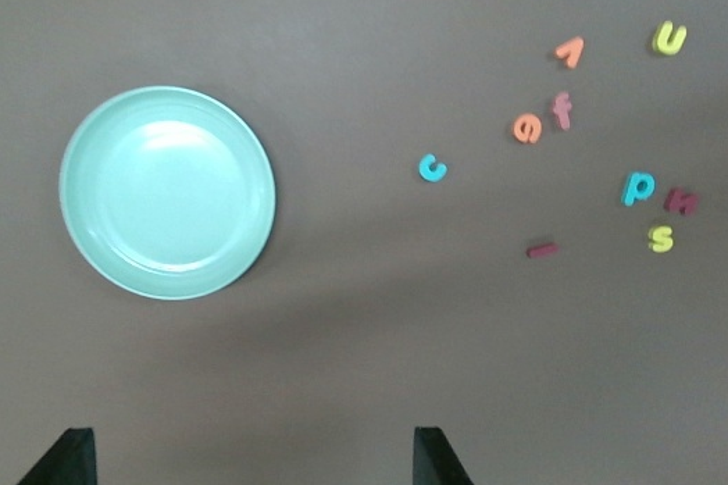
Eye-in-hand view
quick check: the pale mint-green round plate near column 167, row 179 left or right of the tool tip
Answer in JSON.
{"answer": "left"}

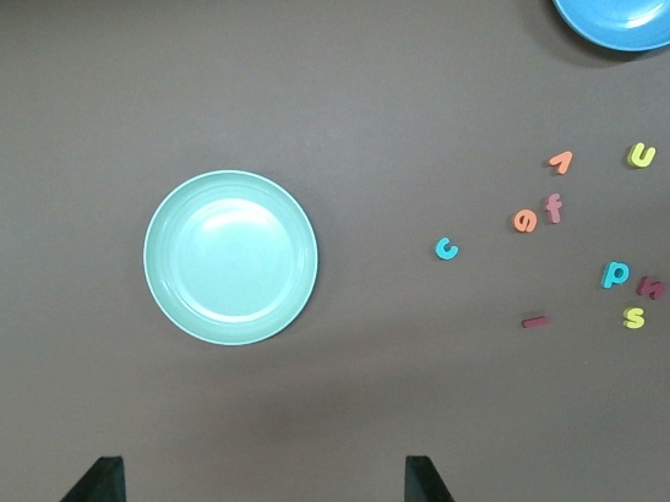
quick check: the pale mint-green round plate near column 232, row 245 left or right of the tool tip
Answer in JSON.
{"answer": "left"}

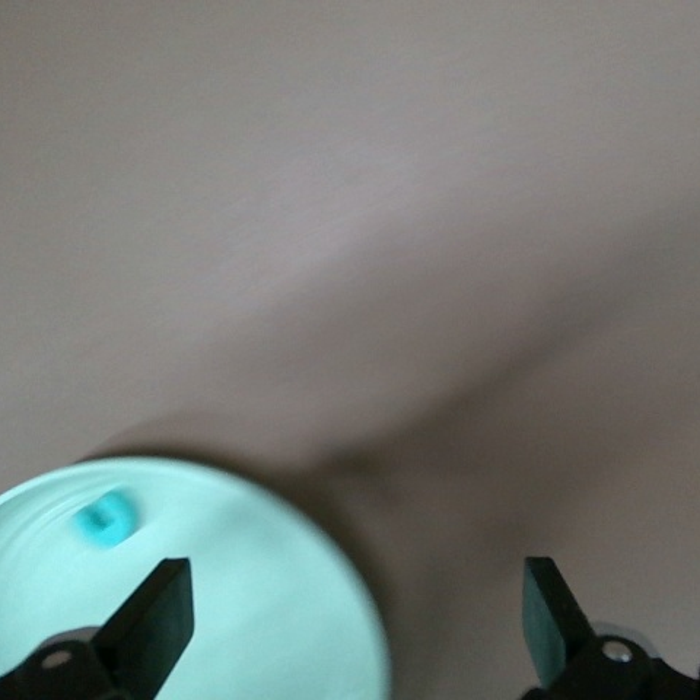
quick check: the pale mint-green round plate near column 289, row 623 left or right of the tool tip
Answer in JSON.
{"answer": "left"}

